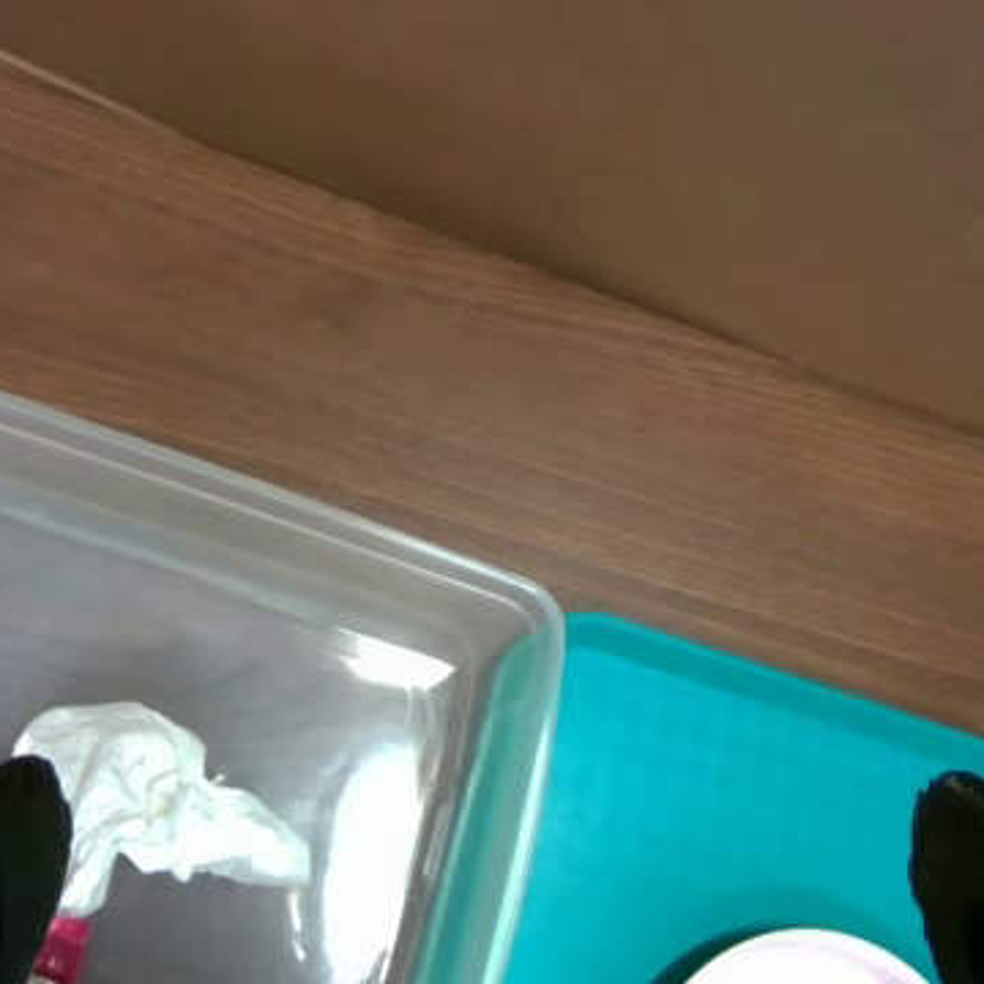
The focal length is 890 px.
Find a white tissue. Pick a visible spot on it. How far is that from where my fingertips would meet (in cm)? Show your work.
Where the fingertips would meet: pixel (486, 809), depth ~ 9.5 cm
White tissue: pixel (154, 815), depth ~ 31.3 cm
Forward = object depth - fingertip depth = 31.3 - 9.5 = 21.8 cm
Right of the fingertips ~ -12.0 cm
Down from the fingertips ~ 8.0 cm
Total distance = sqrt(forward**2 + right**2 + down**2) = sqrt(21.8**2 + (-12.0)**2 + 8.0**2) = 26.1 cm
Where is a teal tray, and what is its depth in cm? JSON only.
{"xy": [739, 777], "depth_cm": 42.7}
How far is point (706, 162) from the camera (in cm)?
41.7
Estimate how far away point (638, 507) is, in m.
0.472
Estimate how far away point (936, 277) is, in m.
0.445
